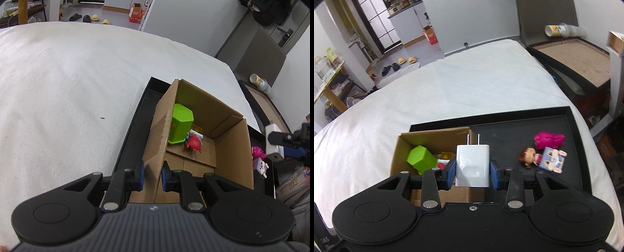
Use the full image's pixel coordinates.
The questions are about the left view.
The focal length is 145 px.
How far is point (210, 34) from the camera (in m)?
1.188
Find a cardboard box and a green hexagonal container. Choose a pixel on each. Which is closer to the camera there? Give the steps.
Cardboard box: pixel (196, 135), depth ~ 24.2 cm
Green hexagonal container: pixel (179, 124), depth ~ 20.7 cm
Compare the depths: 20.7 < 24.2
Closer to the camera: green hexagonal container
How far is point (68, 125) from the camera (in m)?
0.206
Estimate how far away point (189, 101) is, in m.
0.226
